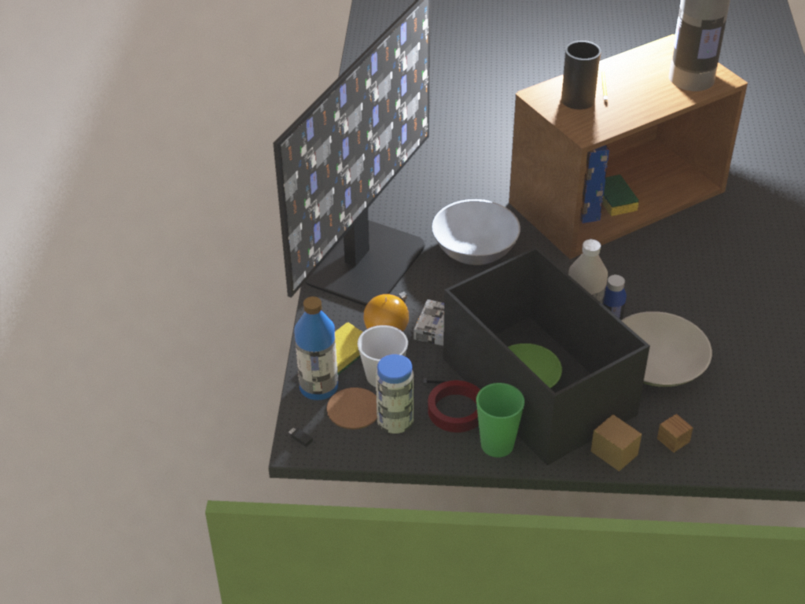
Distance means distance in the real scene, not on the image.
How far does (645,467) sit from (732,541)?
0.483m

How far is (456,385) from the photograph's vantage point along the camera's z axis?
7.235ft

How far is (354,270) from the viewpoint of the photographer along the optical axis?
244.7cm

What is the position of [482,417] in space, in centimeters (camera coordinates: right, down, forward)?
(13.0, 18.7, 205.5)

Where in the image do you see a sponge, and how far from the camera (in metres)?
[619,196], 2.559 metres

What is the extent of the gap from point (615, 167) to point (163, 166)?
1.663 meters

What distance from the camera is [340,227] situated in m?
2.307

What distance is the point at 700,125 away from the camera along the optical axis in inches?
102.48

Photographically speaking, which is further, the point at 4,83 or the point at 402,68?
the point at 4,83

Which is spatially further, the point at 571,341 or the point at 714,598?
the point at 571,341

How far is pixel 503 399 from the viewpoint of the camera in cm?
210.5

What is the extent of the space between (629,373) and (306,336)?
0.538 m

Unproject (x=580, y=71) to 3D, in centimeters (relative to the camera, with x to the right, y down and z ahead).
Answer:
(32.9, -42.5, 233.2)

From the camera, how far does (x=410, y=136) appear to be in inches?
97.24

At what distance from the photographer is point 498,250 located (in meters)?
2.492

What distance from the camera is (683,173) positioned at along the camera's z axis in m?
2.659

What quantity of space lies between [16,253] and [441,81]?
54.14 inches

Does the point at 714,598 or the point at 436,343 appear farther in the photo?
the point at 436,343

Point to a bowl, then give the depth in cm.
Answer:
(476,231), 253.2 cm
